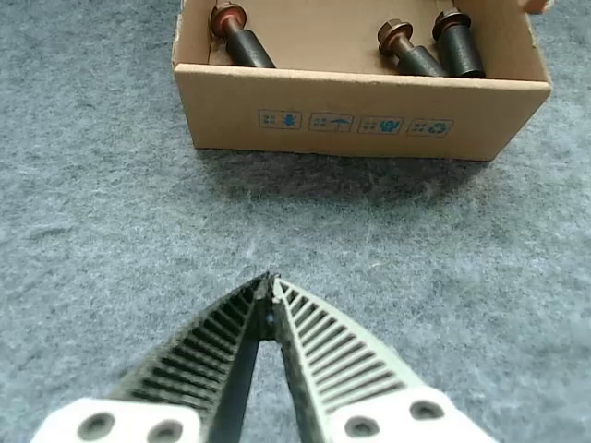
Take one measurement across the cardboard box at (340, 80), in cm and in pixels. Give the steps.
True size ≈ 15.1 cm
Opposite edges: (176, 80), (548, 80)
Size in the image = 548 - 176 = 372 px
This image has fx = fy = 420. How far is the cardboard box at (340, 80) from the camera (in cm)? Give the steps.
Distance = focal length × true size / size in the image = 420 × 15.1 / 372 = 17.0 cm
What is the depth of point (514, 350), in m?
0.17
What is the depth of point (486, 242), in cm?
19.1
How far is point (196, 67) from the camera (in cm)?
15.9
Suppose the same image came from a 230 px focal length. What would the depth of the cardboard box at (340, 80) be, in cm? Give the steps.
Distance = focal length × true size / size in the image = 230 × 15.1 / 372 = 9.3 cm
